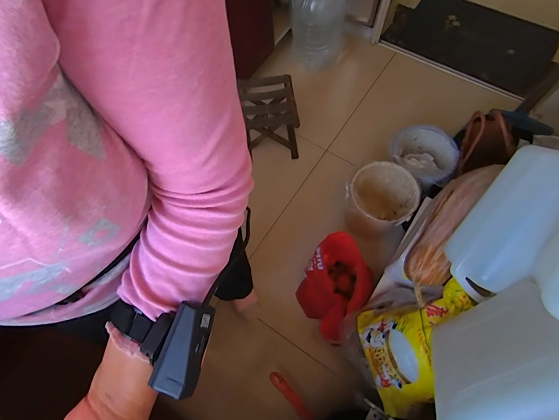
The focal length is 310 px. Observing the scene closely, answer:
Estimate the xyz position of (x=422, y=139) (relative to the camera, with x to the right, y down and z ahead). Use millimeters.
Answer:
(555, -274, 1189)

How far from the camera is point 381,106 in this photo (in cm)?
170.9

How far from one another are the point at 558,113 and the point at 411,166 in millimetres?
872

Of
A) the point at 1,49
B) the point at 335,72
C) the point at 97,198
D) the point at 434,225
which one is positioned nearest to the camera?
the point at 1,49

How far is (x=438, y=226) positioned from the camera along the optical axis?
77.3cm

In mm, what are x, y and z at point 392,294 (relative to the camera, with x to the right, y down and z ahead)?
(347, 260, 940)

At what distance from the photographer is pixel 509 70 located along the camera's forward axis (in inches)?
63.41

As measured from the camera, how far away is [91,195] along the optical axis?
0.631 ft

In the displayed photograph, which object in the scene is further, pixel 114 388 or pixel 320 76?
pixel 320 76

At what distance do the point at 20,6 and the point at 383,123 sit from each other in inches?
71.79

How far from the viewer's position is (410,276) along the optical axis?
0.78 metres

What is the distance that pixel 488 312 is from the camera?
591 millimetres

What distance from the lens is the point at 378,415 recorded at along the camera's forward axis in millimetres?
822

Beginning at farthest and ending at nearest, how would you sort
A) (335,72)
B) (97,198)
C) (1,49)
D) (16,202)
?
(335,72)
(97,198)
(16,202)
(1,49)

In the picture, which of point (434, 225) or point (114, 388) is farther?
point (434, 225)

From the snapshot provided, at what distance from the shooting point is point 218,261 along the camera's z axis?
0.28 meters

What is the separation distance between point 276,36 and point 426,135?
90.4cm

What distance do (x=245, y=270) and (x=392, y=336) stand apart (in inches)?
15.94

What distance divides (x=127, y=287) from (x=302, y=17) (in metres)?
1.48

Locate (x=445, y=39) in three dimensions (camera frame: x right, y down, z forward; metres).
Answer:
(0.910, -0.937, 1.681)

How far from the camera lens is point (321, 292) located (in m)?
1.06

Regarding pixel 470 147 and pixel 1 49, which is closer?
pixel 1 49

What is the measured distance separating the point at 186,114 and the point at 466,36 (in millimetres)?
2015
